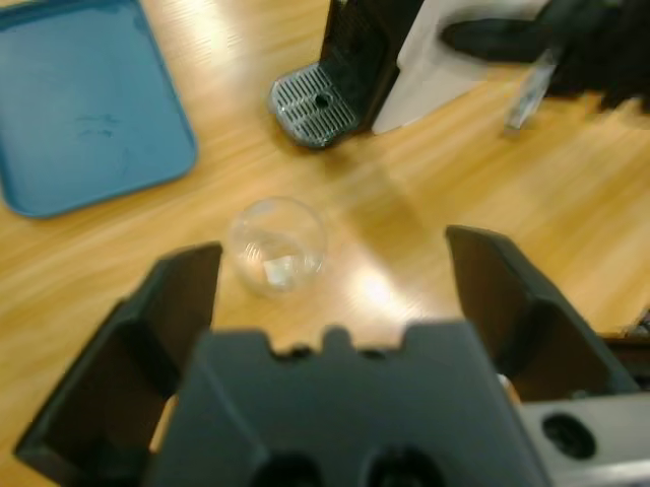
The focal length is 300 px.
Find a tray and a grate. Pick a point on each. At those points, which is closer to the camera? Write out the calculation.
Tray: pixel (95, 129), depth ~ 28.4 cm
Grate: pixel (310, 109), depth ~ 31.5 cm
Comparison: 28.4 < 31.5
Answer: tray
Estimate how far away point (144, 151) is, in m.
0.291
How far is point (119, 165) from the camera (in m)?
0.282
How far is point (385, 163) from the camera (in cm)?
35.0
